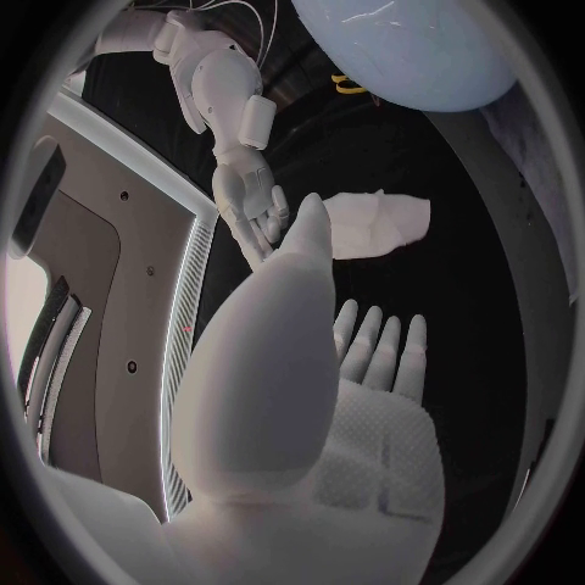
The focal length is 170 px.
Query: Is pixel (x=322, y=143) at a shallower depth than pixel (x=185, y=171)? True or false?
Result: True.
Query: Is pixel (x=219, y=237) at a shallower depth than pixel (x=350, y=162)? True or false?
Result: False.
Query: Is pixel (x=160, y=280) at a shallower depth than pixel (x=196, y=204)? True or false?
Result: True.
Query: please estimate depth for pixel (x=233, y=246)
Result: 116.7 cm.
